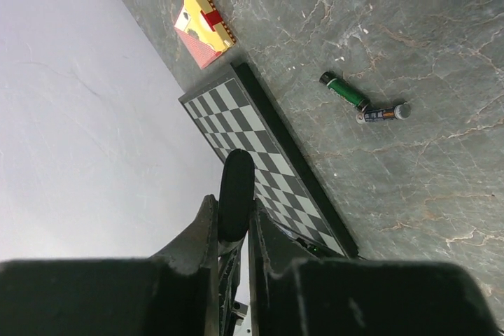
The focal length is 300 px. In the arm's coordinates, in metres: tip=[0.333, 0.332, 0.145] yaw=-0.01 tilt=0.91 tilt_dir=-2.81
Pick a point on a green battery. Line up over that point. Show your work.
Green battery: at (331, 80)
Spot straight below the gripper: (407, 68)
Error right in the picture ≈ -0.042 m
Error up in the picture ≈ -0.044 m
Picture right, in the arm's axes = (cos(yaw), sin(yaw)) = (cos(-0.01), sin(-0.01)) = (1.000, -0.010)
Picture up, in the arm's axes = (-sin(yaw), cos(yaw)) = (0.010, 1.000)
Move = error right · picture right + error up · picture up = -0.042 · (1.000, -0.010) + (-0.044) · (0.010, 1.000) = (-0.042, -0.044) m
Target = tip + move = (0.333, 0.332) + (-0.042, -0.044) = (0.291, 0.288) m
Length of the move = √((-0.042)² + (-0.044)²) = 0.061 m
Already lined up (within 0.02 m)? 0.061 ≥ 0.02, so no
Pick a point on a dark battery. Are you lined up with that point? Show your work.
Dark battery: at (399, 112)
Spot straight below the gripper: (407, 68)
Error right in the picture ≈ 0.013 m (measured parallel to the ground, though from here the point appears left of the landing spot)
Error up in the picture ≈ -0.024 m
Picture right, in the arm's axes = (cos(yaw), sin(yaw)) = (cos(-0.01), sin(-0.01)) = (1.000, -0.010)
Picture up, in the arm's axes = (-sin(yaw), cos(yaw)) = (0.010, 1.000)
Move = error right · picture right + error up · picture up = 0.013 · (1.000, -0.010) + (-0.024) · (0.010, 1.000) = (0.013, -0.024) m
Target = tip + move = (0.333, 0.332) + (0.013, -0.024) = (0.346, 0.308) m
Length of the move = √(0.013² + (-0.024)²) = 0.027 m
Lined up (within 0.02 m)? 0.027 ≥ 0.02, so no
